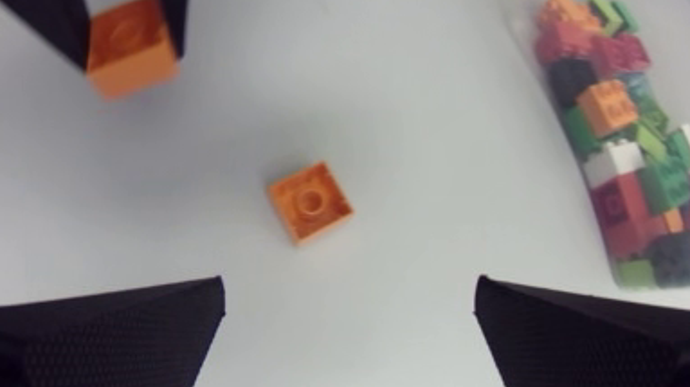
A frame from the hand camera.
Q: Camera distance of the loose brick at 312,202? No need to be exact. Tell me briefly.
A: Around 207 mm.
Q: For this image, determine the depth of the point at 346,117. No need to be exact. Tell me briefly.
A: It's 240 mm away.
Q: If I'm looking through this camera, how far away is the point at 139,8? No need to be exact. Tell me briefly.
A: It's about 131 mm away.
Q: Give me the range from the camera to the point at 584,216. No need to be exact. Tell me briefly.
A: Looks like 246 mm.
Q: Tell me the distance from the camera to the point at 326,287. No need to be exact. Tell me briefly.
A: That's 208 mm.
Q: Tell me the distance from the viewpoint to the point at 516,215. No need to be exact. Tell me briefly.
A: Close to 238 mm.
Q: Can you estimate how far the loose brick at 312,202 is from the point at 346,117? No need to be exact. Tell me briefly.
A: approx 62 mm
